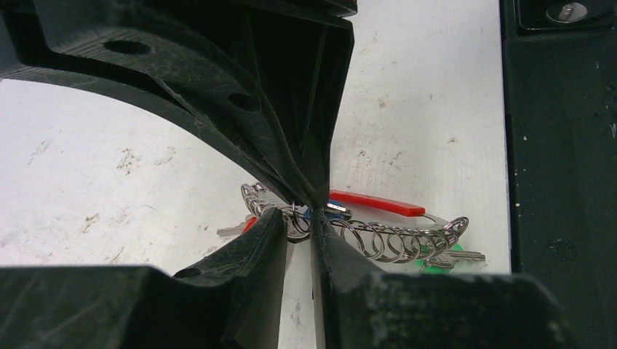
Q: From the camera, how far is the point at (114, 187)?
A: approx. 31.5 cm
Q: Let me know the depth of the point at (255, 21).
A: approx. 8.3 cm
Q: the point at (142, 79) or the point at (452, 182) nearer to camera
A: the point at (142, 79)
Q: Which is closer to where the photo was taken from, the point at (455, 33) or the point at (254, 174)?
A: the point at (254, 174)
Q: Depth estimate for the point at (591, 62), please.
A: approx. 25.4 cm
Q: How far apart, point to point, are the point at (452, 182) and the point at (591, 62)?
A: approx. 16.0 cm
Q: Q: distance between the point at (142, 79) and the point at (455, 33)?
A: approx. 32.1 cm
